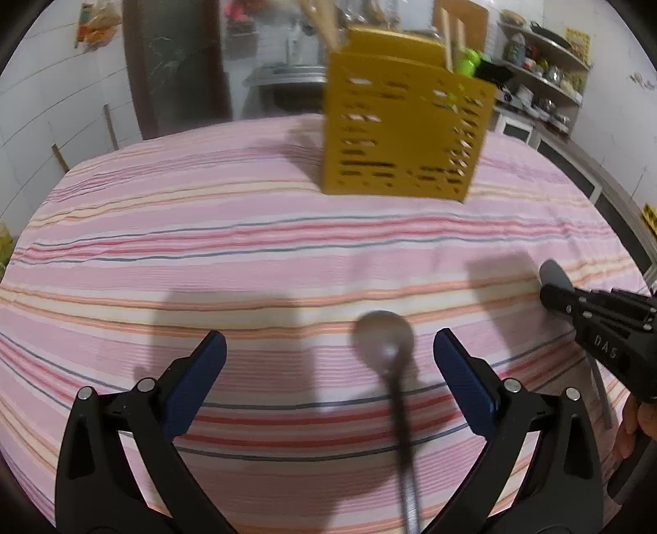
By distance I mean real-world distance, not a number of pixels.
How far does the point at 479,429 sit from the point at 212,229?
0.213m

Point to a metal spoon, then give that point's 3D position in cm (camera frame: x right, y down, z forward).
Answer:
(384, 341), at (3.2, 4.5, 13.8)

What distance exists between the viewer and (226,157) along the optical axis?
10.71 inches

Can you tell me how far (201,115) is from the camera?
1.228 metres

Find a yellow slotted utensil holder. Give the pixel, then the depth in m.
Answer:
(405, 131), 0.186 m

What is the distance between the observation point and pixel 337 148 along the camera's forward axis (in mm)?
199

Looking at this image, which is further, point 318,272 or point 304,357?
point 318,272

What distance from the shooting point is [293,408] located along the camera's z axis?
11.2cm

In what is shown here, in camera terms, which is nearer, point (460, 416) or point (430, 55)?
point (460, 416)

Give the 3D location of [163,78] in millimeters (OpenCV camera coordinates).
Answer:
(-987, -1092, 964)

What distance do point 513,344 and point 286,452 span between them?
0.511ft

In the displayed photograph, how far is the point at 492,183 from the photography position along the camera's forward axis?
0.266 m

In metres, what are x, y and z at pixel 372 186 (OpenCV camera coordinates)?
(0.041, -0.070, 0.226)

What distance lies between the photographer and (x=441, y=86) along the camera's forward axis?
0.154m

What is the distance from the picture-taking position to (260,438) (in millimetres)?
100

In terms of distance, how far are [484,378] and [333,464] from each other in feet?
0.264

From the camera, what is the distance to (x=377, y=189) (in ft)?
0.749

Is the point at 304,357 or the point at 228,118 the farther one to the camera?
the point at 228,118

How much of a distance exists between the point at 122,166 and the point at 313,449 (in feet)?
1.400
